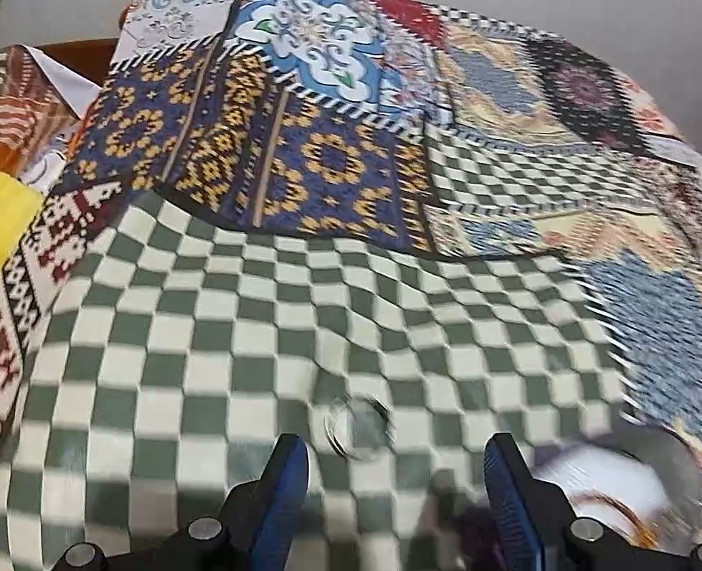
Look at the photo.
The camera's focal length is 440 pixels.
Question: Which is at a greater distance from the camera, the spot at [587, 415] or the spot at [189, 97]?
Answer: Looks like the spot at [189, 97].

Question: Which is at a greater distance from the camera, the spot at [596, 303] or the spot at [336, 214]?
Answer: Looks like the spot at [336, 214].

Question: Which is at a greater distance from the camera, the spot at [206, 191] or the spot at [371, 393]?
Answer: Looks like the spot at [206, 191].

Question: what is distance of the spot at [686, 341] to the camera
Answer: I'd say 20.9 centimeters.

